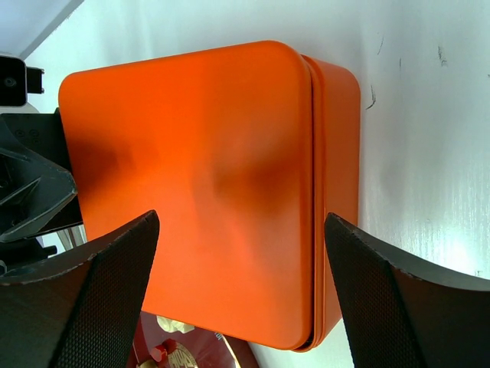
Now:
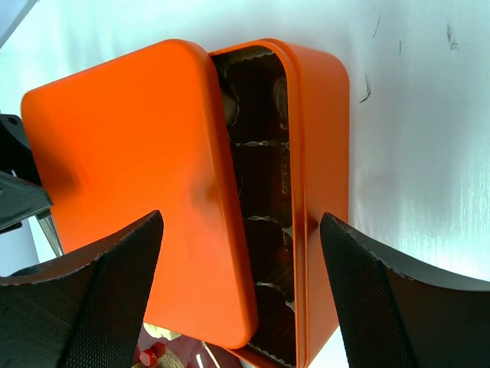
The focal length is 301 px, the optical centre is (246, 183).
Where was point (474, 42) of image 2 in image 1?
[460, 60]
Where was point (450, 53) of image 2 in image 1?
[441, 68]
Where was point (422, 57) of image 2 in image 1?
[418, 71]
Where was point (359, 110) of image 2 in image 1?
[366, 115]
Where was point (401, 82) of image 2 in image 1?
[401, 92]
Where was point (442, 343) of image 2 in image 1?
on the gripper
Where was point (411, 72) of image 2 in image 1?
[409, 84]
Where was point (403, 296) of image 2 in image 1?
on the gripper
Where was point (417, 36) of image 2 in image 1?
[414, 54]
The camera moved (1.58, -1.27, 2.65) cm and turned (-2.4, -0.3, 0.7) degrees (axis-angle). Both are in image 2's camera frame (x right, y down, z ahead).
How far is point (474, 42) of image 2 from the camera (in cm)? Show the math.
Same point in image 1: (460, 60)
Lens distortion: small
Without the rotation = (460, 60) rotated by (2.4, 0.3, -0.7) degrees = (465, 42)
Disparity in x = 465 - 474 = -9 px, too small to triangulate
Estimated depth ≈ 13.0 cm
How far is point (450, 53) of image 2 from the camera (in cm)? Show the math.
Same point in image 1: (441, 68)
Lens distortion: small
Without the rotation = (441, 68) rotated by (2.4, 0.3, -0.7) degrees = (445, 50)
Disparity in x = 445 - 450 = -5 px, too small to triangulate
Estimated depth ≈ 13.6 cm
